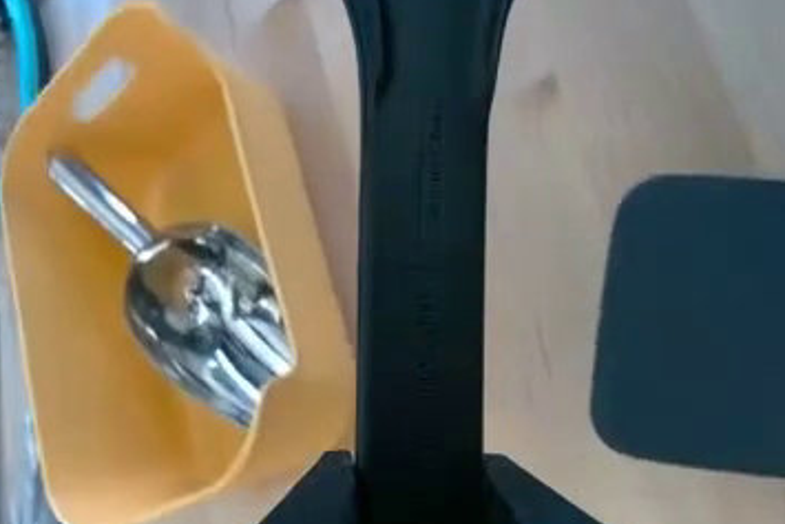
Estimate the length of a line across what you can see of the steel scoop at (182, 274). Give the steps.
True size ≈ 6.4 cm
Edge pixels: (126, 304), (246, 241)
Apparent size = √((246 − 126)² + (304 − 241)²) = 136 px
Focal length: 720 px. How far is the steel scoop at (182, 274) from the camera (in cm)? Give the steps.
Depth = focal length × true size / apparent size = 720 × 6.4 / 136 = 33.9 cm
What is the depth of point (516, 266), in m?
0.267
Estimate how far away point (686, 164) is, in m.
0.230
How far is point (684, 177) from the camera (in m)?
0.191
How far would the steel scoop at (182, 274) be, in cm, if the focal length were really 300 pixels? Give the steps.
Depth = focal length × true size / apparent size = 300 × 6.4 / 136 = 14.1 cm
